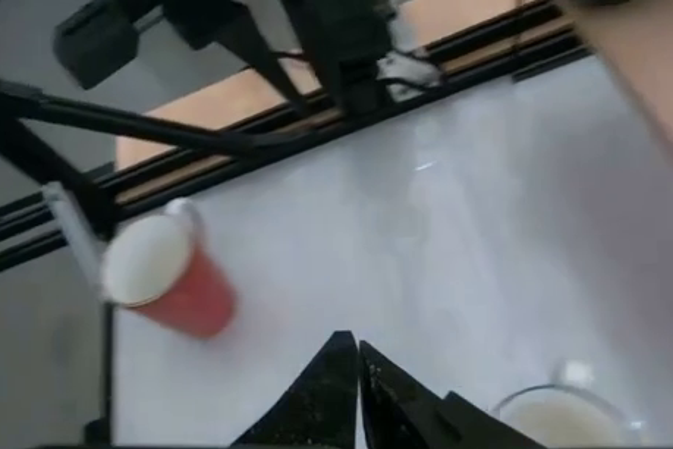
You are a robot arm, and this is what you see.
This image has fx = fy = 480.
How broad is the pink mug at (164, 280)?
It measures about 9.0 centimetres.

